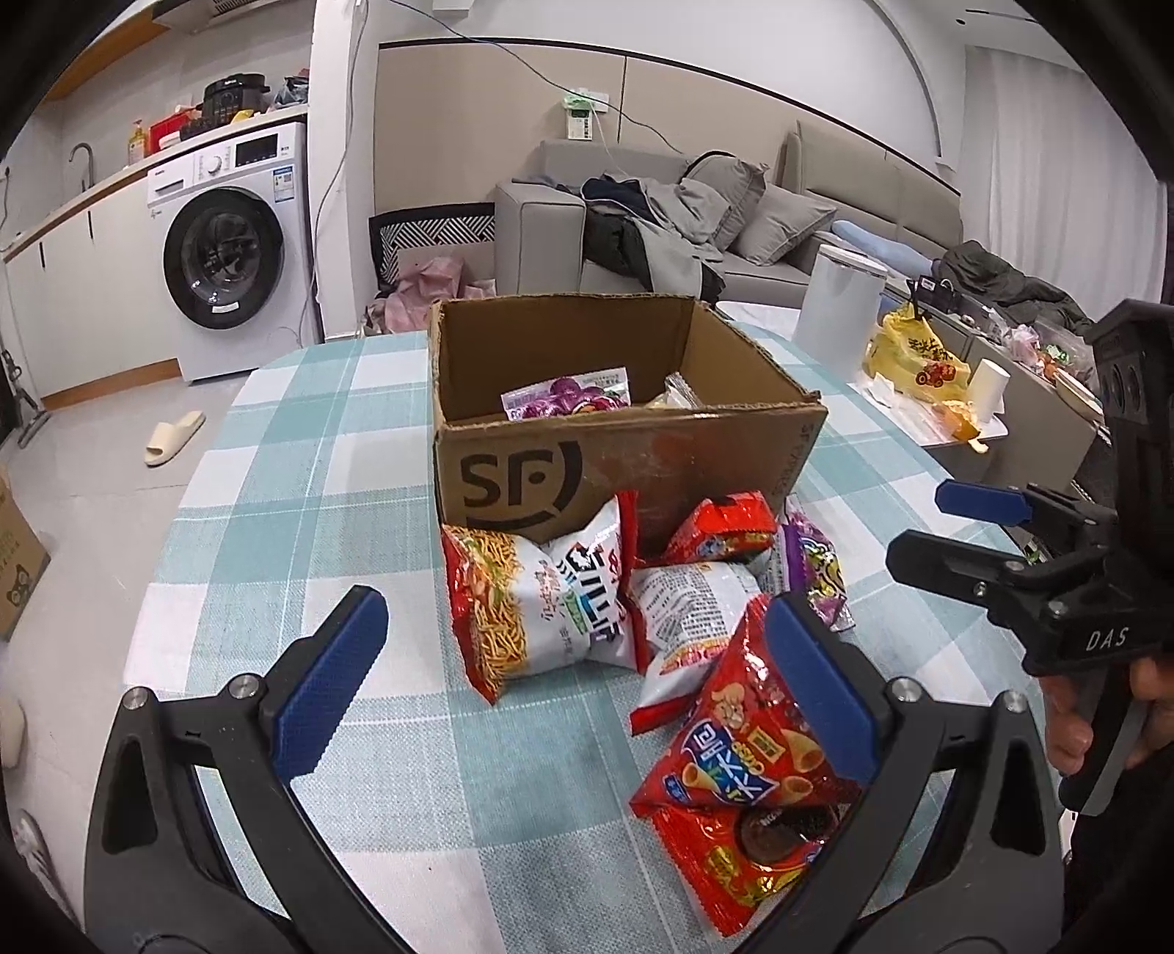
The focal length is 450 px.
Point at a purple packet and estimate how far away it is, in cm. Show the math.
Pixel: (569, 393)
Edges: (502, 406), (629, 387)
Size in pixels = sqrt((629 - 502)^2 + (406 - 387)^2) = 128 px
True size ≈ 8.4 cm
Distance = focal length * true size / size in pixels = 450 * 8.4 / 128 = 29.5 cm
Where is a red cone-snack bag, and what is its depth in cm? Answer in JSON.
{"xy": [742, 742], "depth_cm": 12.7}
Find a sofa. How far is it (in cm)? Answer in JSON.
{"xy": [768, 279], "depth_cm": 150.6}
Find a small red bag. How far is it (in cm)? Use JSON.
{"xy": [727, 525], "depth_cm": 21.1}
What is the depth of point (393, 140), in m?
1.512
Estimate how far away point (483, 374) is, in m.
0.333
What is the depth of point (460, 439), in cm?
18.6
